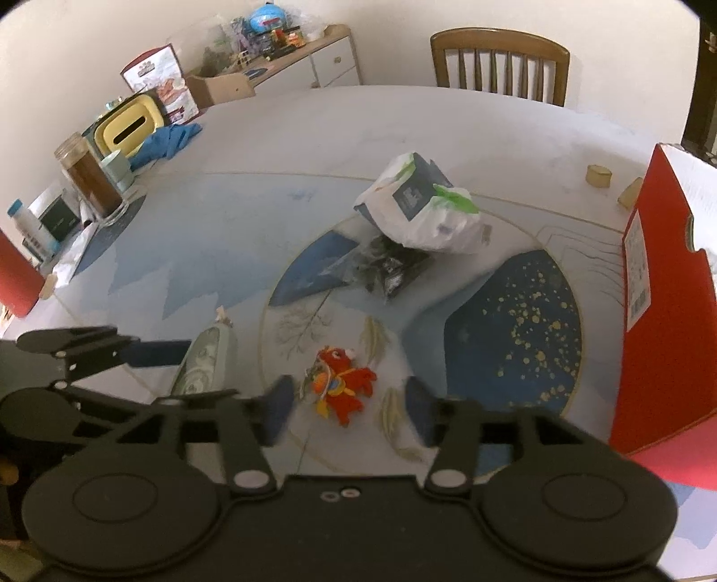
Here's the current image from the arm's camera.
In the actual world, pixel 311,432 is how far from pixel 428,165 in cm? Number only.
20.8
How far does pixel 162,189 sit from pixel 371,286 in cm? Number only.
45.1
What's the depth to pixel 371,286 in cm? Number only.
24.2
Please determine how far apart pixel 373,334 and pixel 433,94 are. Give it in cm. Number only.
44.8
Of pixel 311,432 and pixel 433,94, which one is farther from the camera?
pixel 433,94
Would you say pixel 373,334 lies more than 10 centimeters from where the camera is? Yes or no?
yes
